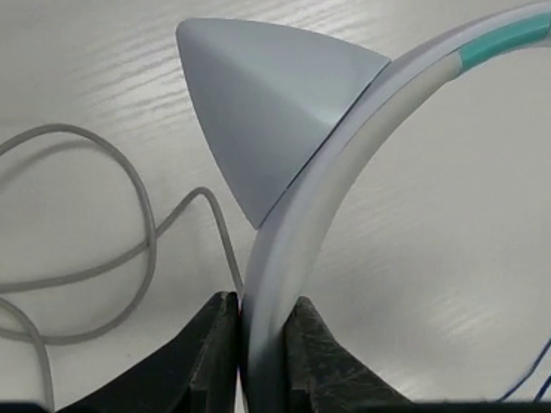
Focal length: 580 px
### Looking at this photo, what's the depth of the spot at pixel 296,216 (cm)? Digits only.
12.3

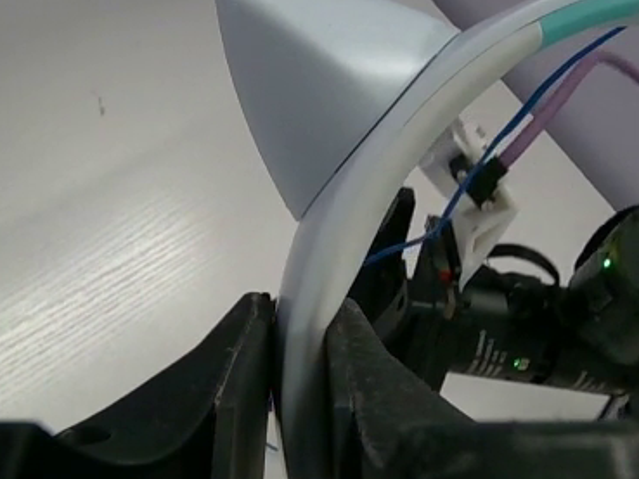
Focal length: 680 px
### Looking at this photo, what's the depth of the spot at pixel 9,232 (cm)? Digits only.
50.1

